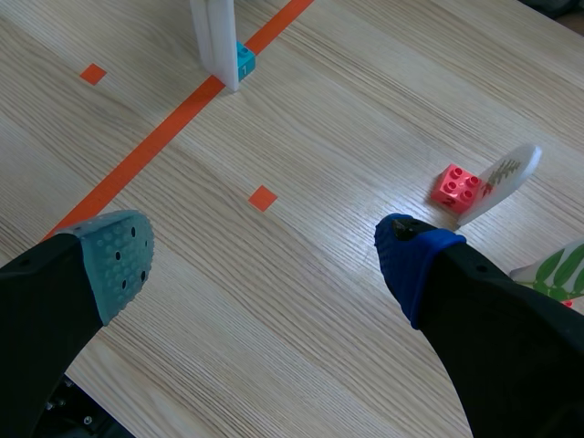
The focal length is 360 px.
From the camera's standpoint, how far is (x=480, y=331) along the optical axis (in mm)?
79

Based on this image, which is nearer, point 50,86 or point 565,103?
point 50,86

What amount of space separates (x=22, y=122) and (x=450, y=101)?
435 mm

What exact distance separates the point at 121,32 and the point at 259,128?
186 mm

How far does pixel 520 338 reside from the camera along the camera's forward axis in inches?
2.68

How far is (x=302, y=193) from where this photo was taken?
340mm

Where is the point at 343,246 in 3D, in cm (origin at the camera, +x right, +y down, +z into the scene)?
(4.2, 2.7, 32.6)

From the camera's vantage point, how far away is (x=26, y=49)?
0.359 metres

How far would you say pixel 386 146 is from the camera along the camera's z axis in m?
0.364

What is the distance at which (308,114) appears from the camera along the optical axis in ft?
1.206

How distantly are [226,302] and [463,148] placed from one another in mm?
284

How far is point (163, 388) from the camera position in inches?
10.89

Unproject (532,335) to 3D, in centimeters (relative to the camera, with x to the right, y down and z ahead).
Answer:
(4.4, 2.2, 6.5)

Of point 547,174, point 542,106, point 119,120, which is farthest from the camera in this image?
point 542,106

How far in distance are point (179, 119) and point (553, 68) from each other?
0.436 metres

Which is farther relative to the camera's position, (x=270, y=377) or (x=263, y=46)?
(x=263, y=46)

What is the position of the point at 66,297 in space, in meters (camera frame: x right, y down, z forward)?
(-0.057, 0.020, 0.087)

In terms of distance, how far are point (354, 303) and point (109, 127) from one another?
28.4cm

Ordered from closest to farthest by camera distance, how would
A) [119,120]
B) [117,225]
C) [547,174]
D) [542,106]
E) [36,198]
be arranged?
1. [117,225]
2. [36,198]
3. [119,120]
4. [547,174]
5. [542,106]

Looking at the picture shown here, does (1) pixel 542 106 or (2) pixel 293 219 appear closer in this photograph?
(2) pixel 293 219

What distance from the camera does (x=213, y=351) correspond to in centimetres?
28.9

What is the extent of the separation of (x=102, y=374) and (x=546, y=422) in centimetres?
30.3

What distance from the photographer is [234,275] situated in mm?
310
